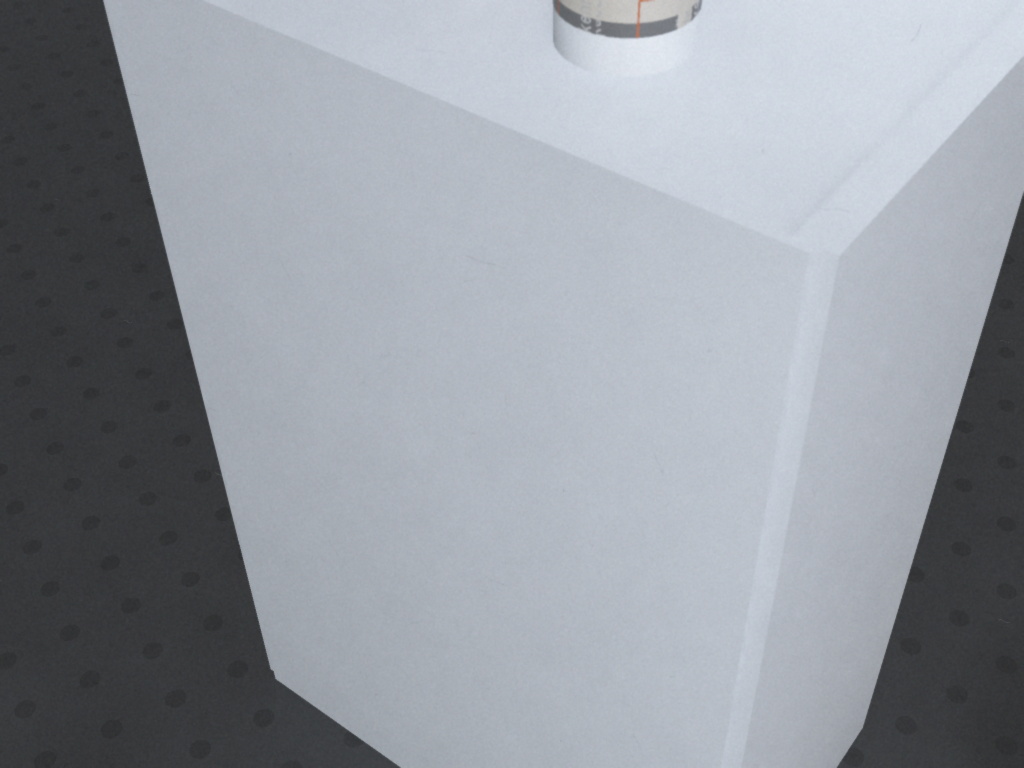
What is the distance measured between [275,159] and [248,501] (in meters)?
0.271

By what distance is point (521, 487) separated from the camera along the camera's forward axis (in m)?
0.581

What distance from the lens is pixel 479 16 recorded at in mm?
509

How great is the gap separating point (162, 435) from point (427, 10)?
0.635 metres

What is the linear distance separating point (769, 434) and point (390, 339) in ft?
0.600

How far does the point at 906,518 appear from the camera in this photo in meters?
0.683

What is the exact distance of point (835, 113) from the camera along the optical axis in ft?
1.505

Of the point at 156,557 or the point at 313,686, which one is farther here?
the point at 156,557

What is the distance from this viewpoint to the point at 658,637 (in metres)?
0.583

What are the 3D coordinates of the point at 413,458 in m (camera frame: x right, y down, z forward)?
(-0.045, 0.034, 0.624)

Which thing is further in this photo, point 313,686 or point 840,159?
point 313,686

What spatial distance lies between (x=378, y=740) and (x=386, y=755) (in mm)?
14

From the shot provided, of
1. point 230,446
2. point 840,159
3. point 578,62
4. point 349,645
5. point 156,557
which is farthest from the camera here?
point 156,557

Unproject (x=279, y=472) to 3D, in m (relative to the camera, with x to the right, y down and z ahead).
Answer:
(-0.123, 0.047, 0.721)

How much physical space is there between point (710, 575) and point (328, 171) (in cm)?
21.7

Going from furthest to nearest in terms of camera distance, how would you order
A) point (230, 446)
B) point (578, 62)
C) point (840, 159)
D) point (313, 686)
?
point (313, 686)
point (230, 446)
point (578, 62)
point (840, 159)

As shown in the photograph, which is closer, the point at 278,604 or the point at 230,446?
the point at 230,446

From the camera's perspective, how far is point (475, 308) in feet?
1.730

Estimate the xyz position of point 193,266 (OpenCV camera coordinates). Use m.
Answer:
(-0.151, -0.056, 0.649)

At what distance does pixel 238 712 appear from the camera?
89.2cm

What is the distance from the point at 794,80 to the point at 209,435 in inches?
27.52

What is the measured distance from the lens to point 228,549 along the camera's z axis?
98.8cm

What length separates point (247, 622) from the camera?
0.942 meters
